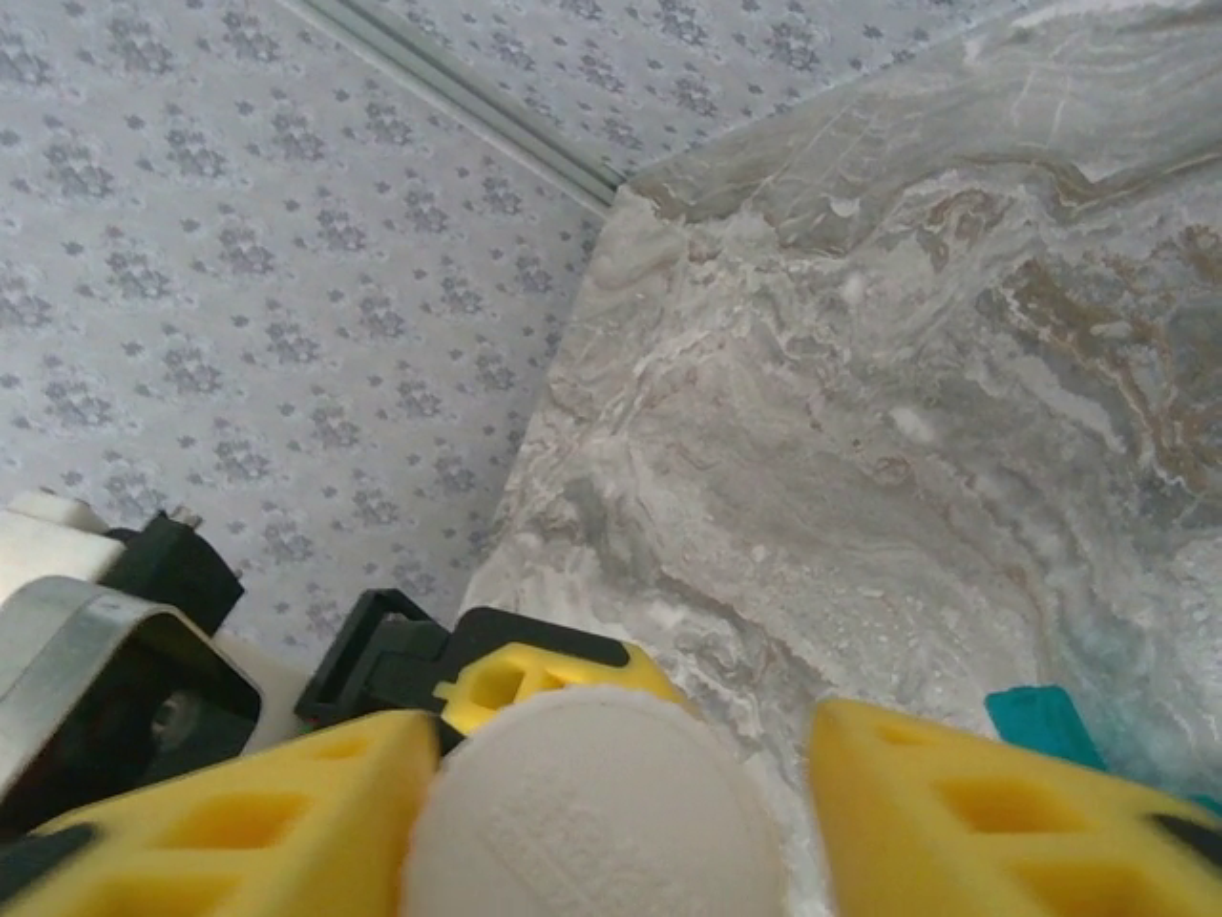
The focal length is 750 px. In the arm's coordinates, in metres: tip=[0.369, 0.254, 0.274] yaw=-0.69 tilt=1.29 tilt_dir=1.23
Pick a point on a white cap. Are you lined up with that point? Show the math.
White cap: at (596, 803)
Spot straight below the gripper: (622, 741)
Error right in the image ≈ 0.004 m
Error up in the image ≈ -0.010 m
Image right, in the arm's axes = (cos(yaw), sin(yaw)) = (cos(-0.69), sin(-0.69)) = (0.771, -0.637)
Image up, in the arm's axes = (-sin(yaw), cos(yaw)) = (0.637, 0.771)
Move = error right × image right + error up × image up = 0.004 × (0.771, -0.637) + (-0.010) × (0.637, 0.771) = (-0.003, -0.010) m
Target = tip + move = (0.369, 0.254) + (-0.003, -0.010) = (0.366, 0.244) m
Distance to move = √((-0.003)² + (-0.010)²) = 0.010 m
Lined up (within 0.02 m)? 0.010 < 0.02, so yes
